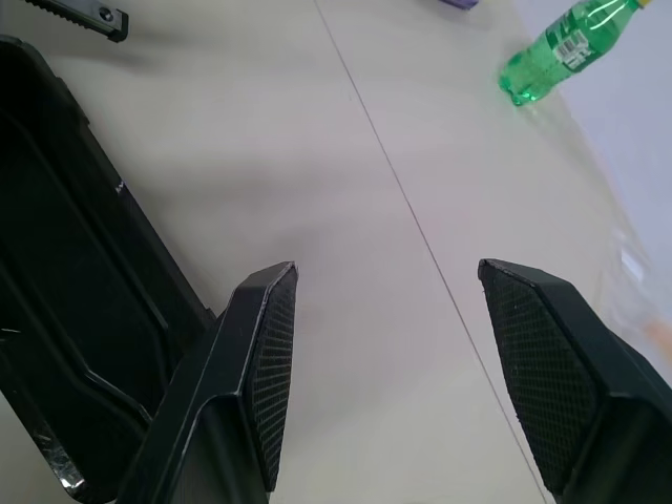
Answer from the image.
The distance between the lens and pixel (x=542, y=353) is 0.071m.
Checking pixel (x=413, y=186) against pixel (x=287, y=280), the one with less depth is pixel (x=287, y=280).
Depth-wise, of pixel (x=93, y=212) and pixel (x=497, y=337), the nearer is pixel (x=497, y=337).
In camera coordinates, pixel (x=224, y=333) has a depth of 0.068m.
